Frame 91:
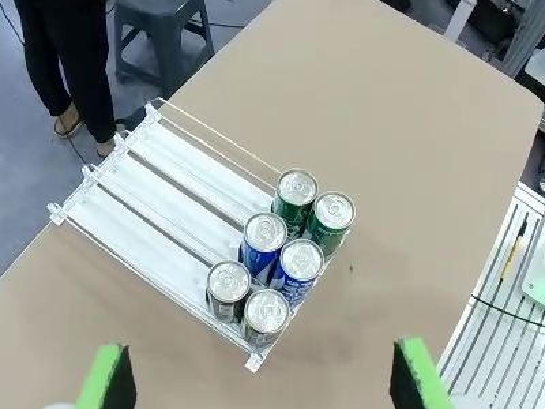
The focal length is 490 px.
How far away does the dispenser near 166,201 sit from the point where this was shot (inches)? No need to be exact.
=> 29
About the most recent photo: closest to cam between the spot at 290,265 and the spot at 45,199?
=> spot at 290,265
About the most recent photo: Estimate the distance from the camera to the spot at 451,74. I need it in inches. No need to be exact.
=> 36
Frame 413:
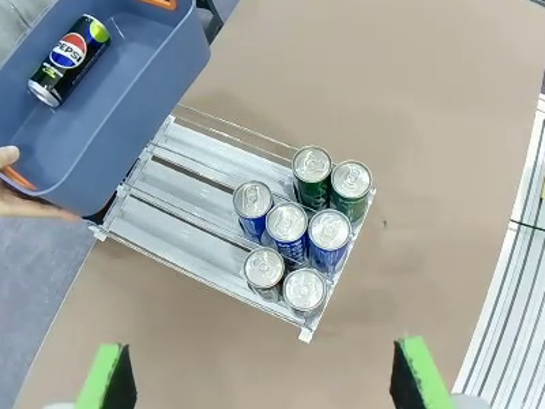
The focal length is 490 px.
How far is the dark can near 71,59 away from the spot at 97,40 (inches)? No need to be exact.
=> 2
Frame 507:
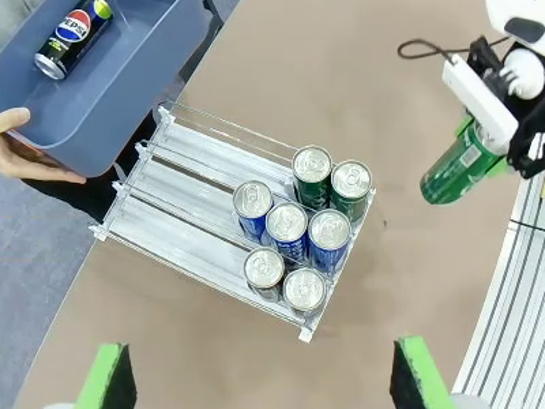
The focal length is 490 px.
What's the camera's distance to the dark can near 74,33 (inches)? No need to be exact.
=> 23
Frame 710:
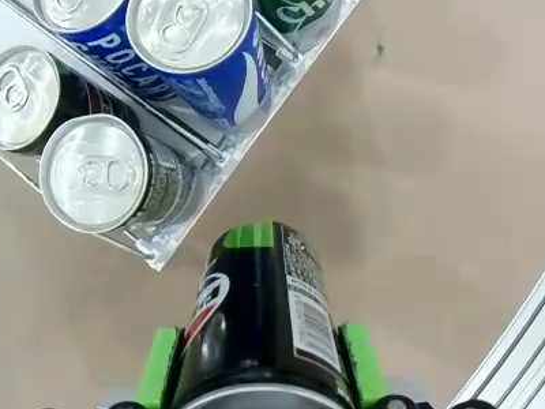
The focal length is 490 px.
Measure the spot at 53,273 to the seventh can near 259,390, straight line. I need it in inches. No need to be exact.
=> 11
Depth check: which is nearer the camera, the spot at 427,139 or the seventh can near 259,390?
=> seventh can near 259,390
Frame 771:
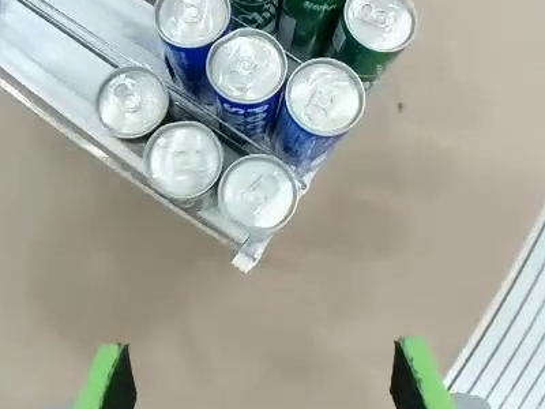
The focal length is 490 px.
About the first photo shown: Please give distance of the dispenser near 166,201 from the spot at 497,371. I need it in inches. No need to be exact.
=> 26
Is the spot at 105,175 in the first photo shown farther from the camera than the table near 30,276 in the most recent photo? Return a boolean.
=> True
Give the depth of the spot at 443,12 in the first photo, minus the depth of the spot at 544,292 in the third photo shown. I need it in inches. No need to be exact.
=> 62
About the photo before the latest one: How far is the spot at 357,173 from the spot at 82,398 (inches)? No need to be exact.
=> 10
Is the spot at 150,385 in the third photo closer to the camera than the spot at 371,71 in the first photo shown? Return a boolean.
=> True
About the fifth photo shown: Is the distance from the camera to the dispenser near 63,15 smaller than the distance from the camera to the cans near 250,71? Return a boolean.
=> False
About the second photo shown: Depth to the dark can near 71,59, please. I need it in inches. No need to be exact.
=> 22
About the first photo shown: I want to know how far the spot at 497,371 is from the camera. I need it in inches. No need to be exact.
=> 32
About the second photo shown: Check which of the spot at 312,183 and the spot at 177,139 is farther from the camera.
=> spot at 177,139
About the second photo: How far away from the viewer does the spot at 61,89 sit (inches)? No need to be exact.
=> 23
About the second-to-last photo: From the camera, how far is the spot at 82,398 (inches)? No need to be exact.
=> 13
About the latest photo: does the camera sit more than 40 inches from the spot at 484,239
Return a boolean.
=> False
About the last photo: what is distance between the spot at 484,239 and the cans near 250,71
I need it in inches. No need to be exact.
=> 12
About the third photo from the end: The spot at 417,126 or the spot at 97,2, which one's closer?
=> spot at 97,2
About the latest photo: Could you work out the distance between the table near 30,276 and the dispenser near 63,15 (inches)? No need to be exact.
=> 10
